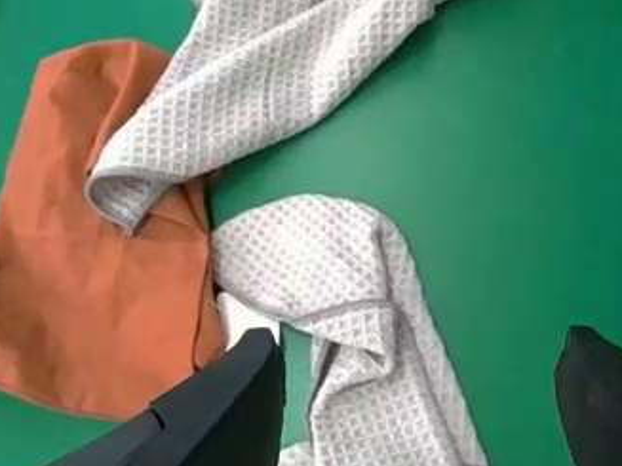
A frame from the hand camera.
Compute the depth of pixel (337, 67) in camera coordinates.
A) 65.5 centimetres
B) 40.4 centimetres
B

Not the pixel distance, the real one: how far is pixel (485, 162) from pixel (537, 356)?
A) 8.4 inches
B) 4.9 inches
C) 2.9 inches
B

